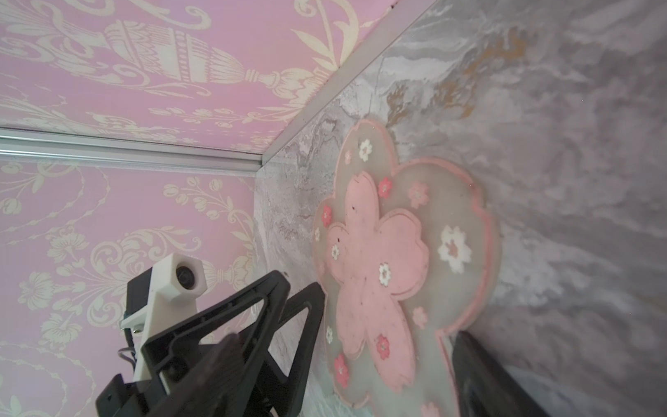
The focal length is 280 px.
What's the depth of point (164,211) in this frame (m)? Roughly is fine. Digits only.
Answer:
0.52
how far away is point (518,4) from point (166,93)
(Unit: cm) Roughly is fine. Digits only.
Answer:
32
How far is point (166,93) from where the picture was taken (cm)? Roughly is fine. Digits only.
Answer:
29
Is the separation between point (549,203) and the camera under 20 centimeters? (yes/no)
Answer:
Yes.
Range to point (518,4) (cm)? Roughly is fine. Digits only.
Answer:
8
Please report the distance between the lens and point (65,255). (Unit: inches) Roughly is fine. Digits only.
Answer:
18
